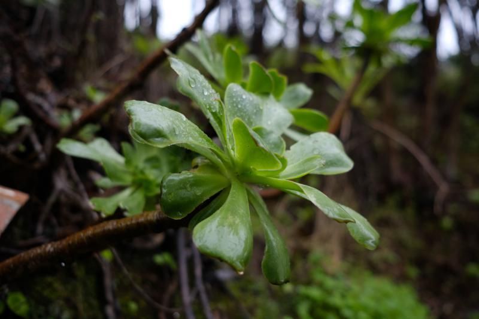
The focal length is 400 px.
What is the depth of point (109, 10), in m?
0.649
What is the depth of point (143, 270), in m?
0.422
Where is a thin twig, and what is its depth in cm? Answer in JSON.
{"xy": [420, 159], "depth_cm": 50.1}
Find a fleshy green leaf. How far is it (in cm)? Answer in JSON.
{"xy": [306, 194], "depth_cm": 21.2}
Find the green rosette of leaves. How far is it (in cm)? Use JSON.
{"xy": [242, 167], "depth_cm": 23.2}
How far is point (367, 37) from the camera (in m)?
0.462
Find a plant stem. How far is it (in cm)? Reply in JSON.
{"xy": [348, 97], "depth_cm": 47.3}
